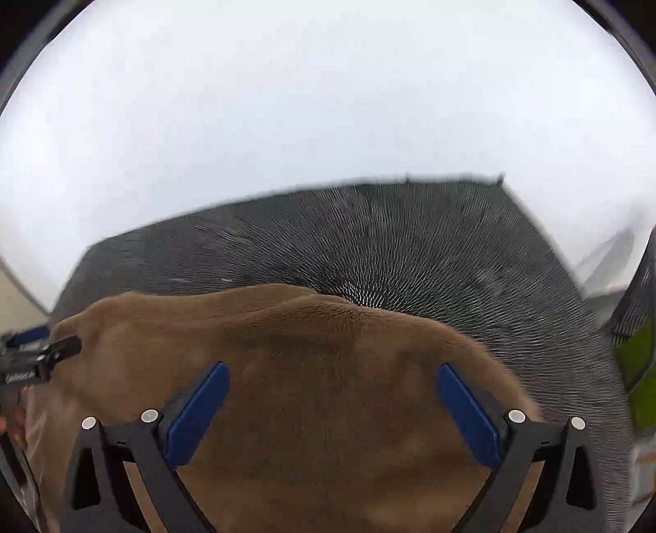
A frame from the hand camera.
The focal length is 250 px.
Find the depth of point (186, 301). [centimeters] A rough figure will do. The camera is 19 centimeters from point (186, 301).
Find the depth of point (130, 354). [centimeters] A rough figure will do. The camera is 16 centimeters from point (130, 354).
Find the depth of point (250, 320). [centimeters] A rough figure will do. The camera is 17 centimeters from point (250, 320).
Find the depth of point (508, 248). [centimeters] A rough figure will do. The camera is 26 centimeters from point (508, 248).
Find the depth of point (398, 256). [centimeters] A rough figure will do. The camera is 26 centimeters from point (398, 256).
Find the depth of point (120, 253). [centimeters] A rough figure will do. The camera is 29 centimeters from point (120, 253).
